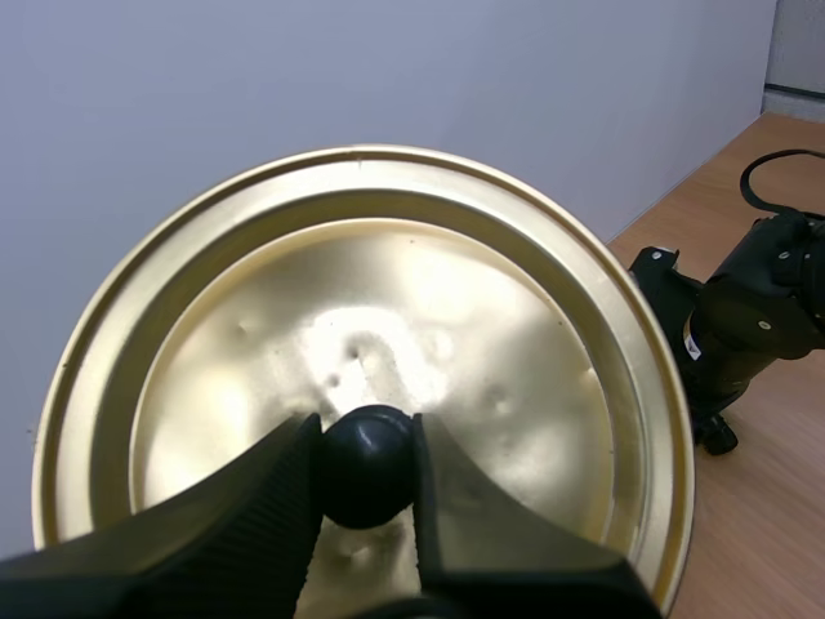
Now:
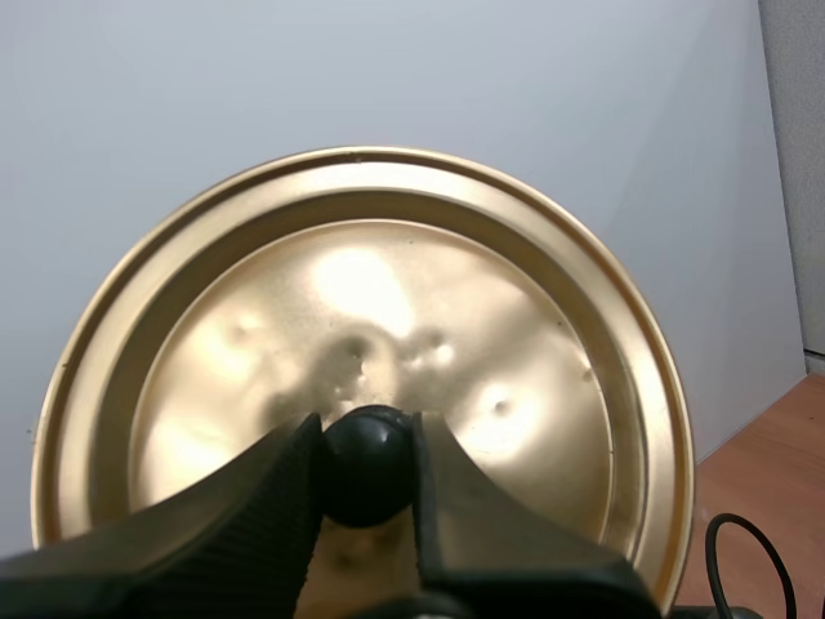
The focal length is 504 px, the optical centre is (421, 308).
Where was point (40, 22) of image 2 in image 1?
out of view
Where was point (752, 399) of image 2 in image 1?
[701, 144]
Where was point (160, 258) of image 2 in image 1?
moved
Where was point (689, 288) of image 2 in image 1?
out of view
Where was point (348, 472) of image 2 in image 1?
moved
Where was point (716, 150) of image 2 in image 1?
out of view
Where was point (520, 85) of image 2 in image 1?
out of view
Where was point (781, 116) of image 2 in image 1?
out of view
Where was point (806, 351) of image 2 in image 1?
[766, 86]
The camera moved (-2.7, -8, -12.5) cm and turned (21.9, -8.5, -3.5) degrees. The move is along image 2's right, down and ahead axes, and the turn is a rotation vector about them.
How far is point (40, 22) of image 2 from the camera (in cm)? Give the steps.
Match in image 1: out of view, so can't triangulate
Depth by eye ≈ 30.6 cm
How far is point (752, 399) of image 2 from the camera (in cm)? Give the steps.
Match in image 1: (701, 144)
Lens distortion: small
Corrected for the turn = (701, 144) rotated by (-21.9, 8.5, 3.5) degrees = (797, 357)
Parallax in x = 797 - 752 = 45 px
Pixels from centre = 797 - 421 = 376 px
Depth = (focal length × move right - pixels from centre × move ahead) / parallax = (504 × (-2.7) - 376 × (-12.5)) / 45 = (-1360.8 - (-4700)) / 45 = 3339.2 / 45 = 74.2 cm
